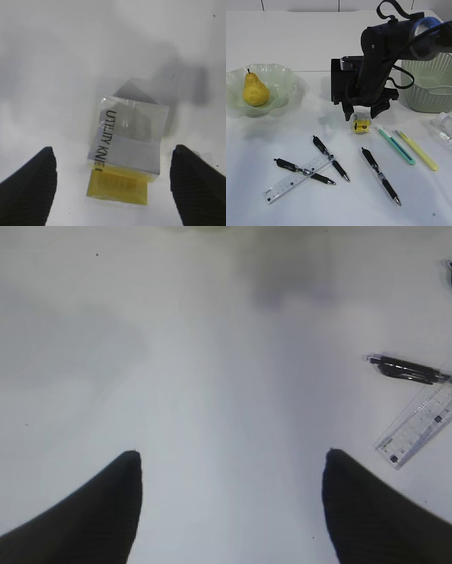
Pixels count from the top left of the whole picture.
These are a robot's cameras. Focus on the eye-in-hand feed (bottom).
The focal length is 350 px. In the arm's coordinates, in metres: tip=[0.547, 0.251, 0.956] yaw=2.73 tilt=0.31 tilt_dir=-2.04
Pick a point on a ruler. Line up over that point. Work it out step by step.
Ruler: at (418, 427)
Where the gripper would land: (225, 408)
Error right in the picture ~ 0.166 m
Error up in the picture ~ -0.016 m
Picture right, in the arm's axes = (cos(yaw), sin(yaw)) = (cos(2.73), sin(2.73)) = (-0.916, 0.400)
Picture up, in the arm's axes = (-sin(yaw), cos(yaw)) = (-0.400, -0.916)
Move = error right * picture right + error up * picture up = 0.166 * (-0.916, 0.400) + (-0.016) * (-0.400, -0.916) = (-0.146, 0.081) m
Target = tip + move = (0.547, 0.251) + (-0.146, 0.081) = (0.401, 0.332) m
Length of the move = sqrt((-0.146)**2 + 0.081**2) = 0.167 m
Lined up before moving (within 0.02 m)? 0.167 >= 0.02, so no
